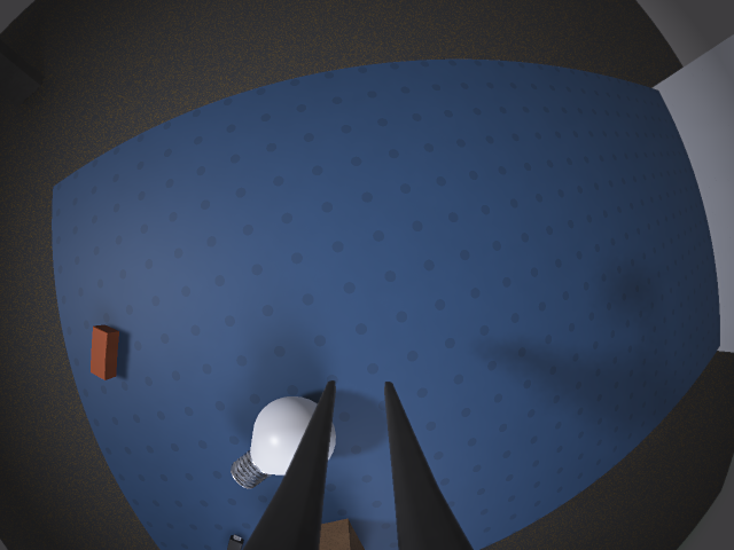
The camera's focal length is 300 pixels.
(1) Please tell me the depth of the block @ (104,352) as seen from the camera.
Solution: Roughly 18.8 centimetres.
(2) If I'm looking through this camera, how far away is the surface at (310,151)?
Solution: Roughly 23.6 centimetres.
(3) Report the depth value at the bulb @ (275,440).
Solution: Roughly 16.4 centimetres.
